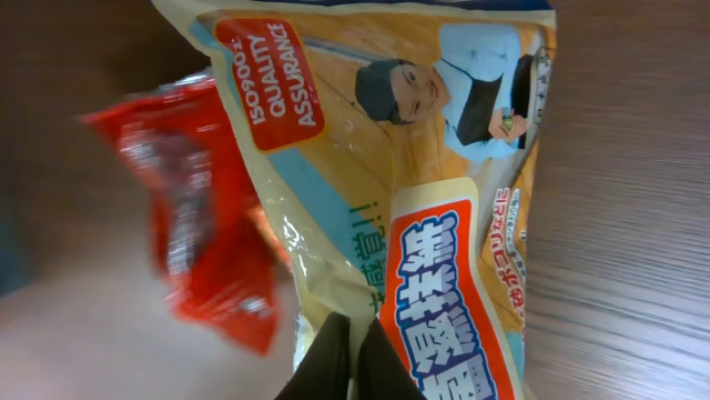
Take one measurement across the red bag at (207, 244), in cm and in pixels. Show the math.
Actual size ≈ 14.3 cm
Edges: (146, 97), (251, 348)
Size in the image = √((251 − 146)² + (348 − 97)²) = 272 px
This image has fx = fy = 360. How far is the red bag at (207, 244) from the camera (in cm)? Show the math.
Distance = focal length × actual size ÷ size in the image = 360 × 14.3 ÷ 272 = 18.9 cm
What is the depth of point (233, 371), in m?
0.29
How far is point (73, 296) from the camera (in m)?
0.35
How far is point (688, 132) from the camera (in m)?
0.14
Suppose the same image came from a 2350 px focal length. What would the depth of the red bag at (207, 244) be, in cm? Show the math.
Distance = focal length × actual size ÷ size in the image = 2350 × 14.3 ÷ 272 = 123.5 cm
